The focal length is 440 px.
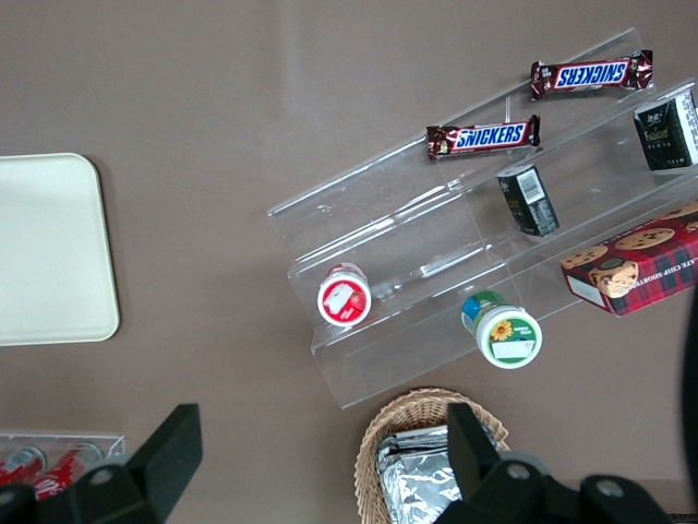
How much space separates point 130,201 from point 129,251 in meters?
0.066

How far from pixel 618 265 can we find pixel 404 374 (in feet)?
0.784

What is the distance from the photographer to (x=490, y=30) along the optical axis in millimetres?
519

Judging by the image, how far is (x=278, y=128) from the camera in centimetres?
54.1

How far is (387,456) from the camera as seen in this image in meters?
0.536

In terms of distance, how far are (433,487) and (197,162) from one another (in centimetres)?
49.1

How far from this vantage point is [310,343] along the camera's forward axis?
589mm

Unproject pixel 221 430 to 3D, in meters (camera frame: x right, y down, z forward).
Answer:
(-0.189, 0.243, 0.615)

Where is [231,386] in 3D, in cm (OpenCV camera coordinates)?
(-17.2, 17.9, 60.4)

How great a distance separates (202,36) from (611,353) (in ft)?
2.168

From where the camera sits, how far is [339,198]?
21.71 inches

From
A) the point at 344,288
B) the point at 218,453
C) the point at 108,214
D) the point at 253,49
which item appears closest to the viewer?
the point at 344,288

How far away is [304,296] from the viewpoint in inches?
20.95

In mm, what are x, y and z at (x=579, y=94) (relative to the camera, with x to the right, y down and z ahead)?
(269, -198, 524)

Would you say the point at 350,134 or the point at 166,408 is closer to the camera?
the point at 350,134

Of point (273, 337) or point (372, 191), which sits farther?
point (273, 337)

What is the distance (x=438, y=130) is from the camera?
50.0 centimetres

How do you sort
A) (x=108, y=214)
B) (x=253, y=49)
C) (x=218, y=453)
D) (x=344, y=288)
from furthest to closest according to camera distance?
1. (x=218, y=453)
2. (x=108, y=214)
3. (x=253, y=49)
4. (x=344, y=288)

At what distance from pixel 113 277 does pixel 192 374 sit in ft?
0.549

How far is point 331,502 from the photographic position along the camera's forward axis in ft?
2.068

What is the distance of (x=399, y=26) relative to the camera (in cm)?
51.9

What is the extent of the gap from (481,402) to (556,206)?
0.286m

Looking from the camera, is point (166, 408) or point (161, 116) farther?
point (166, 408)
